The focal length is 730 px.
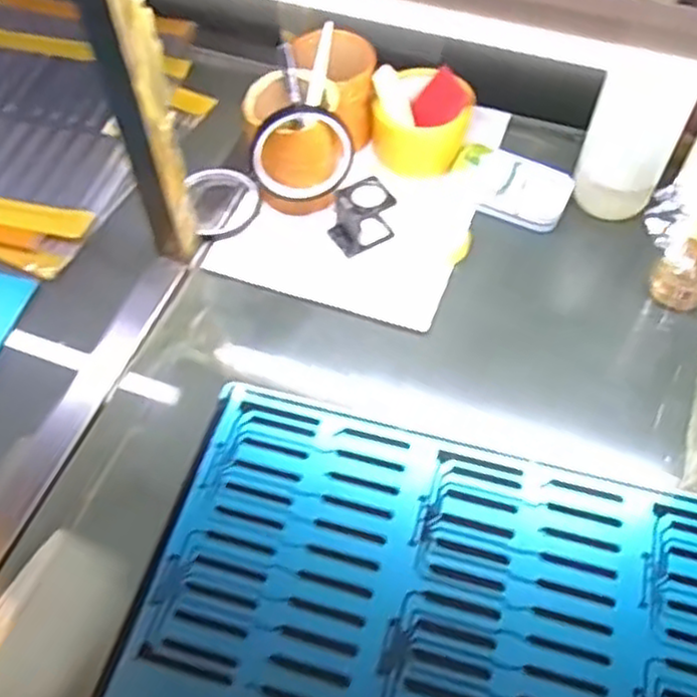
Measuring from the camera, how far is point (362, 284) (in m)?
0.666

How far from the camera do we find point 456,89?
71.3cm

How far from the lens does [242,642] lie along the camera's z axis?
1.605ft

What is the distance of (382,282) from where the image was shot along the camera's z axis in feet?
2.183

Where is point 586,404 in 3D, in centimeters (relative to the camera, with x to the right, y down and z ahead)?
(19.4, 4.6, 60.0)

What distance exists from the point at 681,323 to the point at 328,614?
1.316 feet

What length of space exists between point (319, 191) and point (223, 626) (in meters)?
0.385

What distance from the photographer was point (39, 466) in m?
0.568

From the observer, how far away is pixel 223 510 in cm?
54.1

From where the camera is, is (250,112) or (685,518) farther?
(250,112)

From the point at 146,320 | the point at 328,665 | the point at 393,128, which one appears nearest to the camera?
the point at 328,665

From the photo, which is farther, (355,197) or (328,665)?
(355,197)

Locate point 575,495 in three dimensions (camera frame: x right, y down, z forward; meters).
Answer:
(0.169, 0.109, 0.544)

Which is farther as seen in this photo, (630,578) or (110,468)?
(110,468)

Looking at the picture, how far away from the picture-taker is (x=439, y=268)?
669 millimetres

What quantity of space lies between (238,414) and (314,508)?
102mm

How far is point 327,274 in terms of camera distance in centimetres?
67.2

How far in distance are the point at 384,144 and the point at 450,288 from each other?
0.184 metres

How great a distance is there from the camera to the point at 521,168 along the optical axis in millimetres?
710

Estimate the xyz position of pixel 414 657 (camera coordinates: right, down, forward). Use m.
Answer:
(0.043, 0.203, 0.482)

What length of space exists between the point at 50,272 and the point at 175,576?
0.319 m

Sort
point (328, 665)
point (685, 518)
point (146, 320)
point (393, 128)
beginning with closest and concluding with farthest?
point (328, 665), point (685, 518), point (146, 320), point (393, 128)

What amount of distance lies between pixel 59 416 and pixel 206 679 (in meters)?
0.243
